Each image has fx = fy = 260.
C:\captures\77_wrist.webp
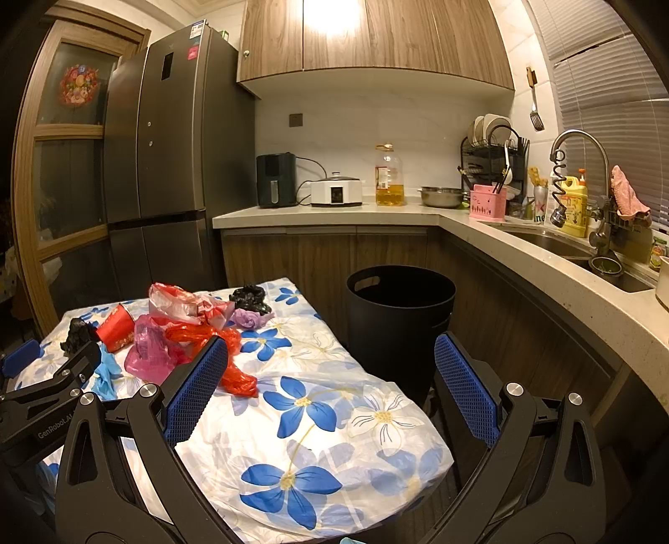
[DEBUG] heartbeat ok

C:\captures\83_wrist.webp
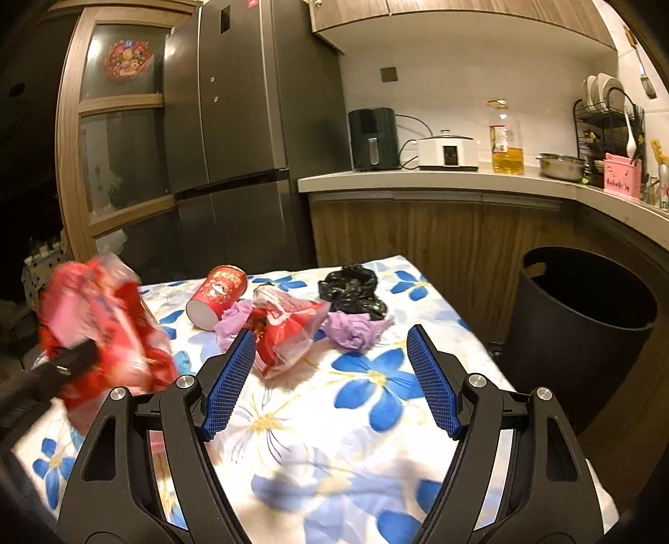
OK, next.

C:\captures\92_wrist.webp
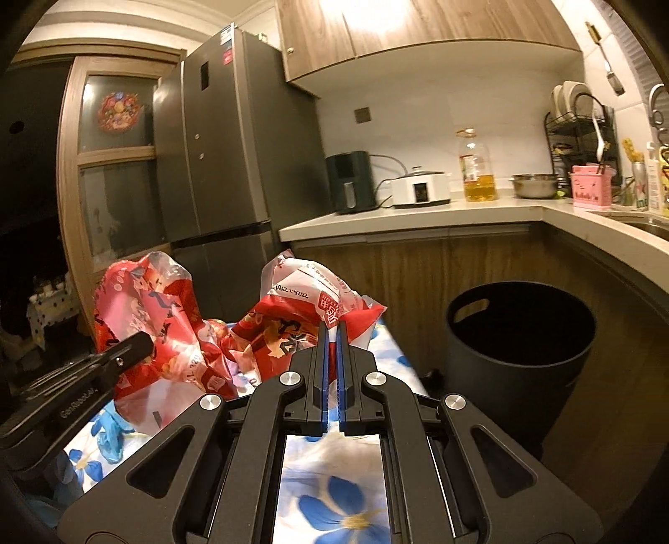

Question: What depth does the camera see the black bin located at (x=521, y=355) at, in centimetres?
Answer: It's roughly 34.5 centimeters from the lens.

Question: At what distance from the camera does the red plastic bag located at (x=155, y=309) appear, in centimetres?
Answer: 15.4 centimeters or so.

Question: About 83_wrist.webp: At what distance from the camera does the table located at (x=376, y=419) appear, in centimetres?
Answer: Around 17.7 centimeters.

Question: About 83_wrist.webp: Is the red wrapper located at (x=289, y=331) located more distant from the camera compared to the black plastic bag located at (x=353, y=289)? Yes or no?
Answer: No.

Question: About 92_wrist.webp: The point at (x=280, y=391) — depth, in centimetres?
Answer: Estimated at 7.3 centimeters.

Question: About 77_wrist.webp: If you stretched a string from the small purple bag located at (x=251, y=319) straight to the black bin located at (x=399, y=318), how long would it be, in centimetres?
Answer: Close to 27.2 centimeters.

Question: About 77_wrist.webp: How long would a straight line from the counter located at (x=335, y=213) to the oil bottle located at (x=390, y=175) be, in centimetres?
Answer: Around 47.5 centimeters, point to point.

